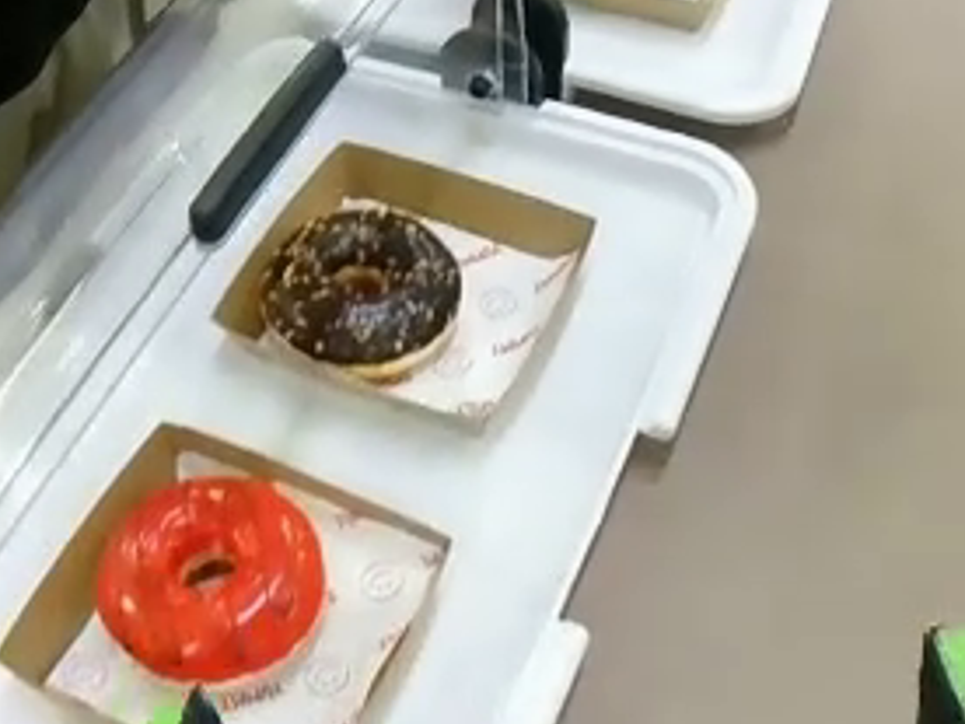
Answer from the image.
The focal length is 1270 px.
Set the gripper width for the chocolate donut located at (365, 285): how wide is it, in metres?
Answer:
Something like 0.088 metres.
Which is nearer in depth, the chocolate donut located at (365, 285) or the red donut located at (208, 578)?
Answer:
The red donut is in front.
